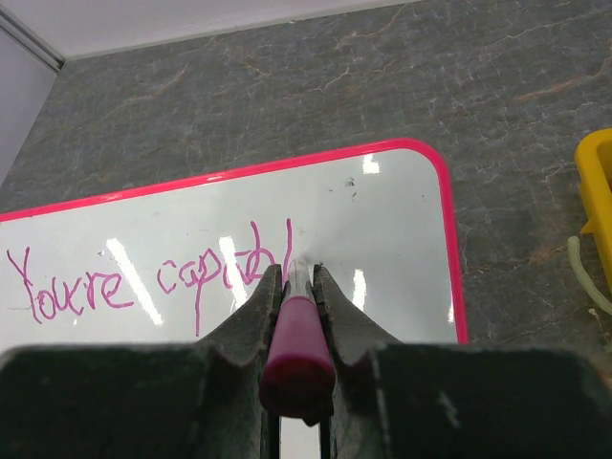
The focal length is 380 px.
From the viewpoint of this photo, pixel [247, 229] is 9.2 inches away.
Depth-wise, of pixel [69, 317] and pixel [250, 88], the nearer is pixel [69, 317].
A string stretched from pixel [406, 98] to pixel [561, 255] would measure 9.1 inches.
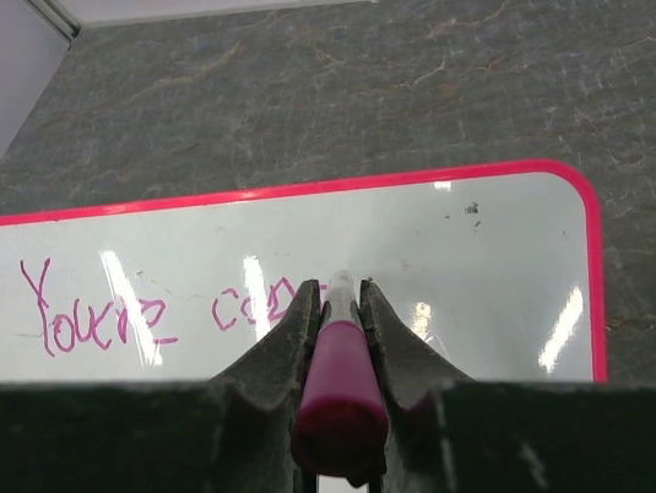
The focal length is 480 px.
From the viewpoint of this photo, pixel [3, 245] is 11.7 inches away.
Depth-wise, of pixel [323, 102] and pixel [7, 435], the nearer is pixel [7, 435].
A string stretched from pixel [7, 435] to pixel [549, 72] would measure 19.4 inches.
